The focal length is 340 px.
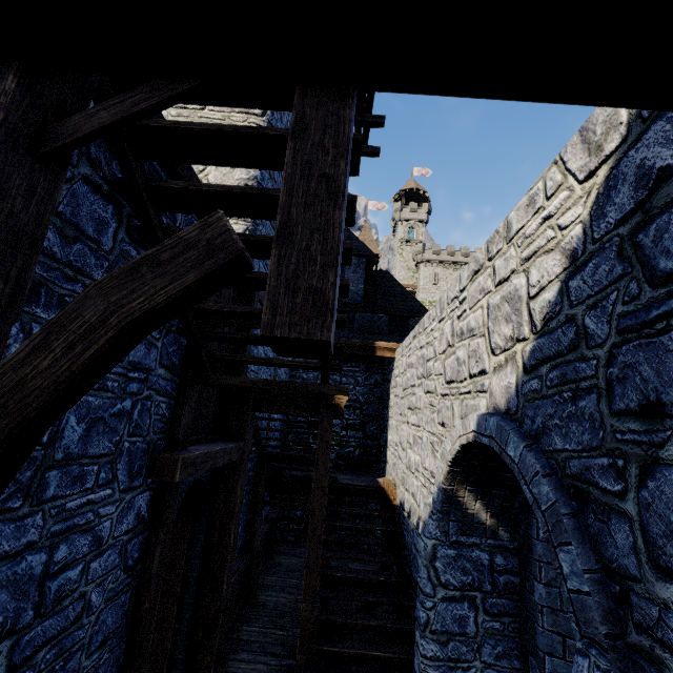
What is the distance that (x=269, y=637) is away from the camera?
5801 millimetres

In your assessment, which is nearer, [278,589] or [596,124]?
[596,124]

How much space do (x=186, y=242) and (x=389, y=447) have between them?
9590mm

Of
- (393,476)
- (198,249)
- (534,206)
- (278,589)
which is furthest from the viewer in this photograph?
(393,476)

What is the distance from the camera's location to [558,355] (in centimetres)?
250

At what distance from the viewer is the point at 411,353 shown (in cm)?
788

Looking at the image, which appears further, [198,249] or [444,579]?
[444,579]

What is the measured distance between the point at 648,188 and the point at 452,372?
10.8ft

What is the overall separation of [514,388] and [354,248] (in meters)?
15.0

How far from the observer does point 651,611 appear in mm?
1638

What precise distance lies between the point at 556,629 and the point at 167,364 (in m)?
5.27

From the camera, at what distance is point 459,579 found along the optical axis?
4.52 meters

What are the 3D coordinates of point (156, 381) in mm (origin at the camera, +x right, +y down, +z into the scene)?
(-1824, 452, 3404)

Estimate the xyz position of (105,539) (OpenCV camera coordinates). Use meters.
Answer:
(-1.94, 1.71, 2.83)

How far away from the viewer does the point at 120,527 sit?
3.02 meters

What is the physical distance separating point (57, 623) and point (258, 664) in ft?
13.6

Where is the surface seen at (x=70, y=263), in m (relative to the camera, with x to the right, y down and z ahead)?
(-1.77, -0.49, 2.24)

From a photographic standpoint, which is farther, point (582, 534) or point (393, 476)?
point (393, 476)

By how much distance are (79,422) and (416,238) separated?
65.5 m

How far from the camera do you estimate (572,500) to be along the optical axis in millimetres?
2221

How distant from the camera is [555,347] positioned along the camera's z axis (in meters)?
2.55

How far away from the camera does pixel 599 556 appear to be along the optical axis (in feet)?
6.48

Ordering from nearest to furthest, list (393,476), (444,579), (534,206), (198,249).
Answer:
(198,249) → (534,206) → (444,579) → (393,476)
